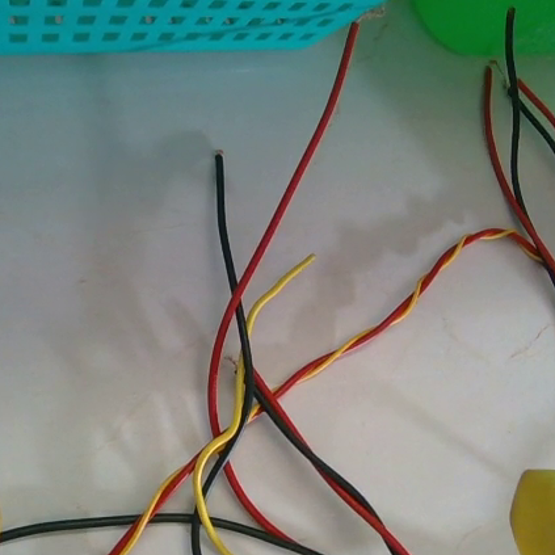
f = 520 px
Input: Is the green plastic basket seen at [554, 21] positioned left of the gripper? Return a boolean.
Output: false
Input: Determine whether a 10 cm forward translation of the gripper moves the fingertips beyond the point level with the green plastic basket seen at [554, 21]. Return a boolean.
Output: false
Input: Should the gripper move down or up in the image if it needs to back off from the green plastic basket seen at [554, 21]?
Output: down
